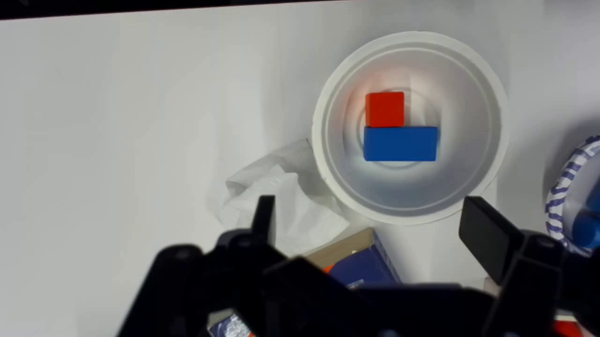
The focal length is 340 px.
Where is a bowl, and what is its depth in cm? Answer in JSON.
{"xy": [468, 135], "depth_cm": 29.9}
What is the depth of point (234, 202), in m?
0.333
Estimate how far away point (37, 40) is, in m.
0.358
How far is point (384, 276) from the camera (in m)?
0.320
